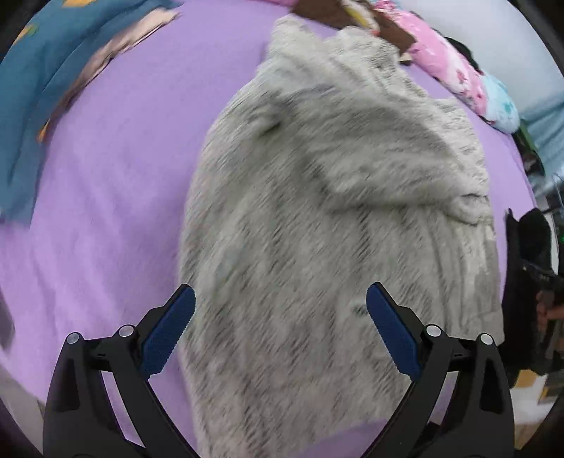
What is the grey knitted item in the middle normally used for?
Wearing to keep warm

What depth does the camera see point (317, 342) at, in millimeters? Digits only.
152

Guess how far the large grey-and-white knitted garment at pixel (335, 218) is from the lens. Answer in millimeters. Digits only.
193

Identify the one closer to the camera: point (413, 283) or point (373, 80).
point (413, 283)

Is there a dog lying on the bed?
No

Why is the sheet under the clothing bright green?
The sheet isn't green; it is purple.

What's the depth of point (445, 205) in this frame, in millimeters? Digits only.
228

